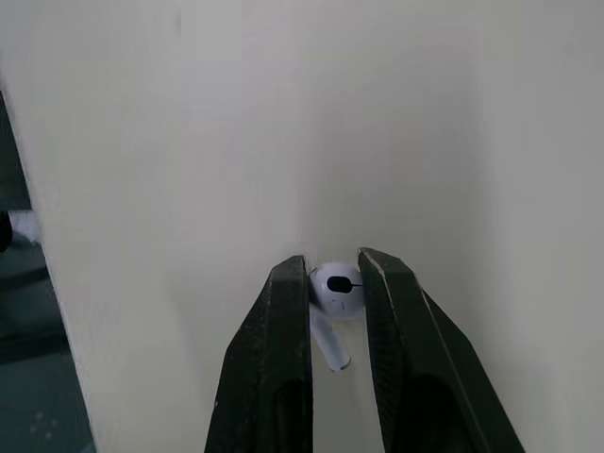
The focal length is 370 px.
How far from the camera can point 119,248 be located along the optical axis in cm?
11.7

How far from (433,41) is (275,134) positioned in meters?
0.055

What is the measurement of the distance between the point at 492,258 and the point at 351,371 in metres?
0.058

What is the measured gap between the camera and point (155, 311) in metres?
0.119

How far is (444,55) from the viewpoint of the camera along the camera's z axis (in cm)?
11.1

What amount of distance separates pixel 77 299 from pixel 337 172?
94mm

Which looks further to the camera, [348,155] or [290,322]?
[348,155]

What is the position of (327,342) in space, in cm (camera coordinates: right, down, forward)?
(0.7, 3.4, 10.9)

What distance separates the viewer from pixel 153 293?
118mm

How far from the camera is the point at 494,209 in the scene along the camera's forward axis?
11.8 cm

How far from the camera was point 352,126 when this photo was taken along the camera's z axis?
0.368 feet

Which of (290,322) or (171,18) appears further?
(171,18)

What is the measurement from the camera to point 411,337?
6.4cm

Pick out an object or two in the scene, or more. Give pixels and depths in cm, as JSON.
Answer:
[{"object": "white earbud", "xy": [338, 292], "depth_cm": 9.3}]

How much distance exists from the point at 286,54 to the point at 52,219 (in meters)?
0.090

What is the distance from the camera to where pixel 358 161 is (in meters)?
0.114

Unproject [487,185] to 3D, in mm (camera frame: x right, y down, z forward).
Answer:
(58, -13, 117)

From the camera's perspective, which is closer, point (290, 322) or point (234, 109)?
point (290, 322)
